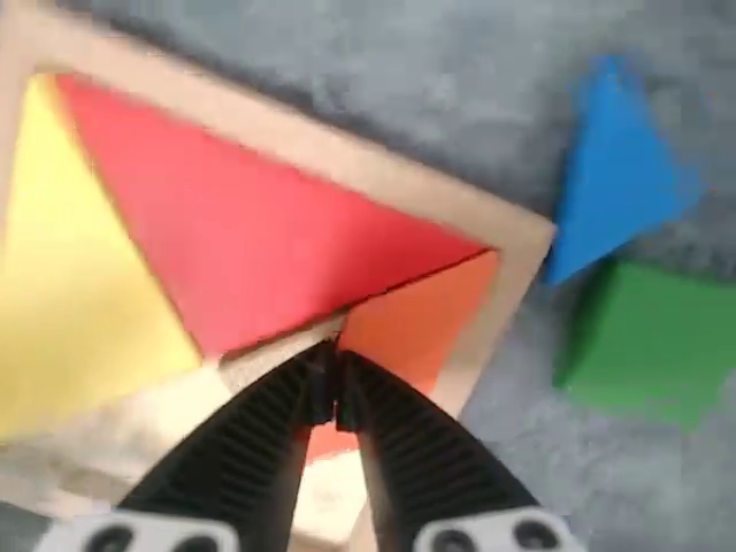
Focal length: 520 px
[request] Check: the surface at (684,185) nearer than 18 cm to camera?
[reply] yes
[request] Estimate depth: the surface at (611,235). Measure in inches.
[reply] 4.2 in
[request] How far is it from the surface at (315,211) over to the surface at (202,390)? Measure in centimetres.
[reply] 5.8 cm
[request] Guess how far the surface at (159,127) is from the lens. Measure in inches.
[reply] 4.0 in
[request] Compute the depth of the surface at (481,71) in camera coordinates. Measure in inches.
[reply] 4.1 in
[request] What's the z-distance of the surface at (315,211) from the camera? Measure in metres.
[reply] 0.106 m
